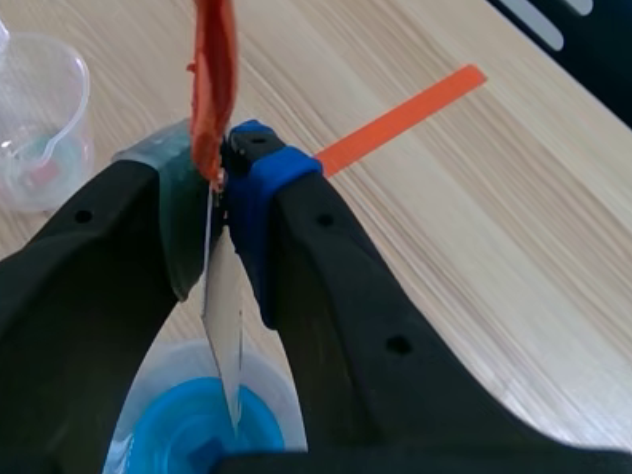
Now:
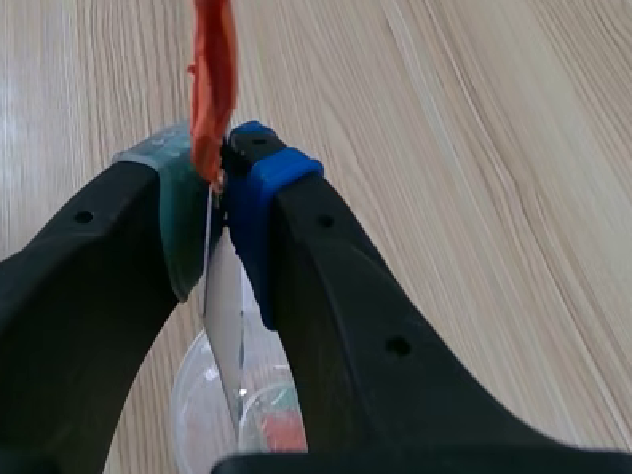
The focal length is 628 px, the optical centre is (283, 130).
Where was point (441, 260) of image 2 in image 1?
[140, 35]
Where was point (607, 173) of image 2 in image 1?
out of view
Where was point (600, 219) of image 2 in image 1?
out of view
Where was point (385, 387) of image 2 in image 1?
on the gripper
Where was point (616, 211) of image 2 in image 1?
out of view
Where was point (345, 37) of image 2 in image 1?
out of view
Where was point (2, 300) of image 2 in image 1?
on the gripper
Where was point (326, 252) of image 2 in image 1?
on the gripper
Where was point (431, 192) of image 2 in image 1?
out of view
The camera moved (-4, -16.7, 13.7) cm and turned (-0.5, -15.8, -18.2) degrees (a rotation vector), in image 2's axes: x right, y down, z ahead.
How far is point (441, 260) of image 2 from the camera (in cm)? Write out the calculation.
Same point in image 1: (140, 35)
Lens distortion: small
With the camera's turn undone = (140, 35) rotated by (0.5, 15.8, 18.2) degrees = (350, 19)
Parallax in y = 19 - 260 = -241 px
Pixels from centre = 19 - 130 = -111 px
Depth = (focal length * move down - pixels from centre * move ahead) / parallax = (628 * (-16.7) - (-111) * 13.7) / (-241) = (-10487.6 - (-1520.7)) / (-241) = -8966.9 / (-241) = 37.2 cm
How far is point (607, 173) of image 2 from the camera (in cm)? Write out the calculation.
Same point in image 1: out of view, so can't triangulate
Depth ~ 39.8 cm
